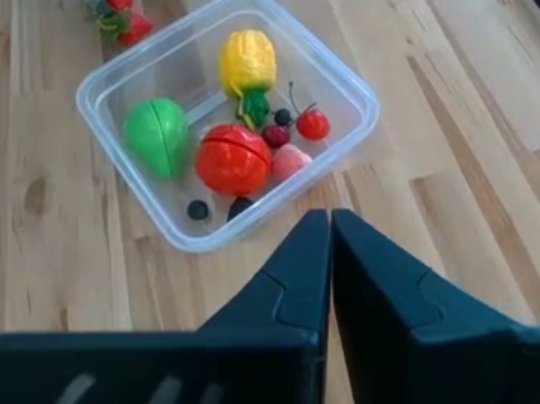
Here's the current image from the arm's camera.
When shrinking the frame from the left edge only, which survives the crop longest, the red tomato at pixel (236, 153) or the green round fruit at pixel (154, 124)? The red tomato
Using column numbers that increase to the right, is the column of the red tomato at pixel (236, 153) the bigger number compared with the green round fruit at pixel (154, 124)? Yes
If you moved each item into the custom-cut foam slot meant for the other, which would refuse to go in, the tupperware at pixel (165, 68) or the green round fruit at pixel (154, 124)? The tupperware
If claim one is that the green round fruit at pixel (154, 124) is narrower than the tupperware at pixel (165, 68) and claim two is that the green round fruit at pixel (154, 124) is wider than the tupperware at pixel (165, 68), which is mistaken, claim two or claim one? Claim two
